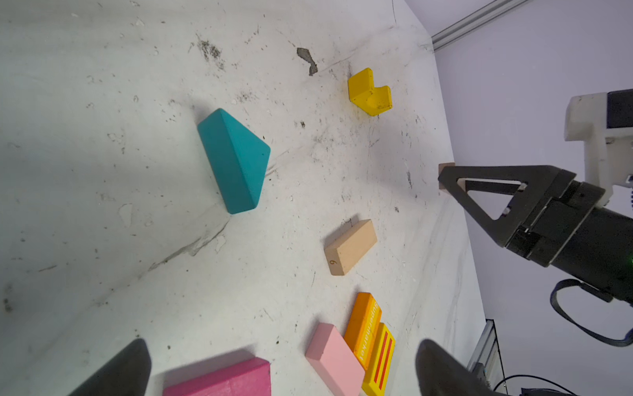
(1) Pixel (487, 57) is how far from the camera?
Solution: 74.5 cm
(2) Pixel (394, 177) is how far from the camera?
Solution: 40.4 cm
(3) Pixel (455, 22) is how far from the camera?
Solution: 76.4 cm
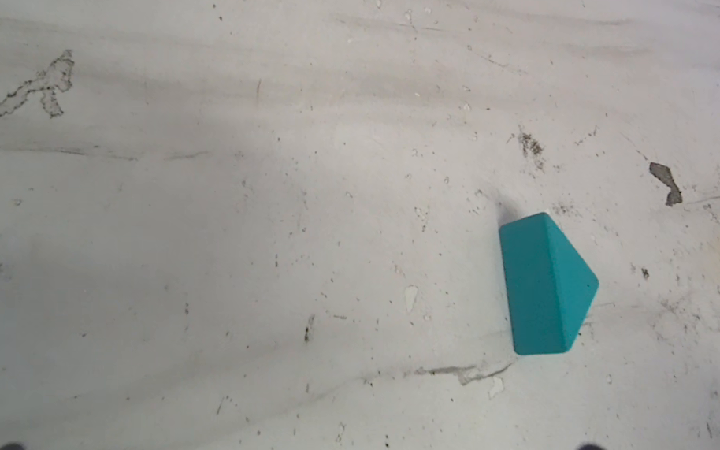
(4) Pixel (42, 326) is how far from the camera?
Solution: 16.3 cm
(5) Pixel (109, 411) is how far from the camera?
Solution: 16.9 cm
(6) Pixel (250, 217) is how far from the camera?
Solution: 20.9 cm
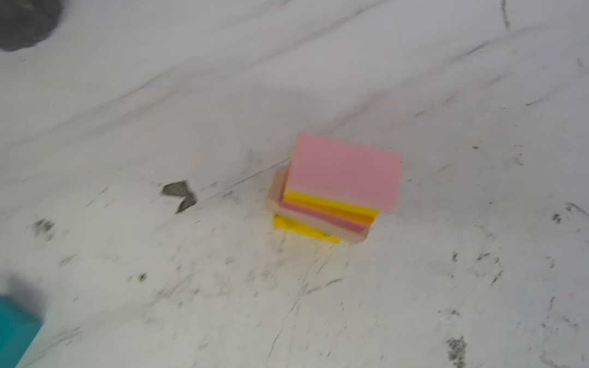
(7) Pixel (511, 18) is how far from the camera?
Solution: 40.3 cm
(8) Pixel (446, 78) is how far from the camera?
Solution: 37.5 cm
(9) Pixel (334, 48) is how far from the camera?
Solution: 37.8 cm
